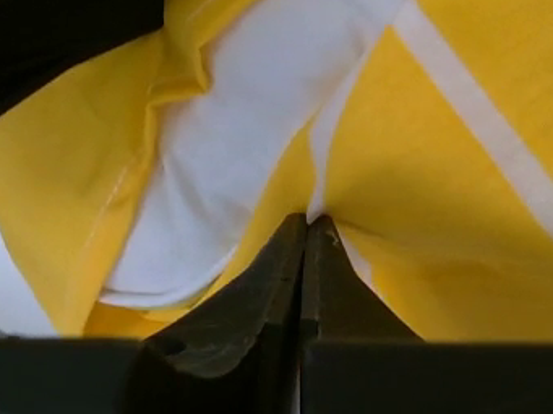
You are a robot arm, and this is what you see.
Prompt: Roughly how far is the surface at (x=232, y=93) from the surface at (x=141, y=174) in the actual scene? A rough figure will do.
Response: Approx. 4 cm.

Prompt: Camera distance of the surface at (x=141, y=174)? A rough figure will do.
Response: Approx. 19 cm.

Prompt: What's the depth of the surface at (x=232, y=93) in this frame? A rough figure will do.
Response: Approx. 16 cm.

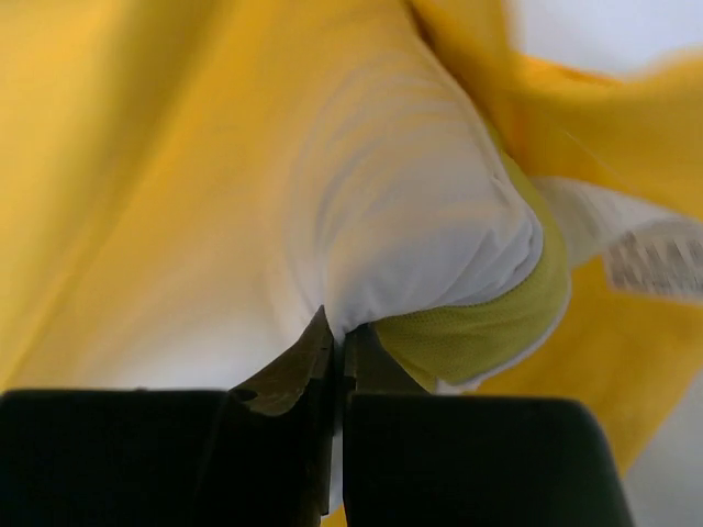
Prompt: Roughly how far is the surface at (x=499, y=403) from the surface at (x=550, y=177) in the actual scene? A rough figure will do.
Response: Approx. 16 cm.

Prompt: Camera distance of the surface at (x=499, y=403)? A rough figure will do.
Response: Approx. 3 cm.

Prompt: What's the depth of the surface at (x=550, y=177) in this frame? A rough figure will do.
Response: Approx. 17 cm.

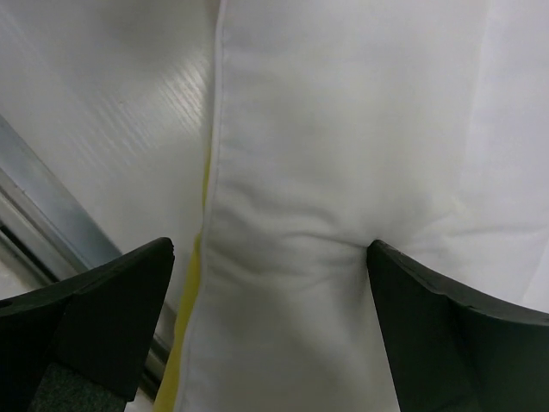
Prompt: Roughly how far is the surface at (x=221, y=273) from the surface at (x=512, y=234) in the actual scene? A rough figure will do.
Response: Approx. 14 cm.

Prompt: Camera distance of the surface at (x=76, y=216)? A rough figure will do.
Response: Approx. 19 cm.

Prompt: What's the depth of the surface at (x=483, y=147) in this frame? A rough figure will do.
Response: Approx. 16 cm.

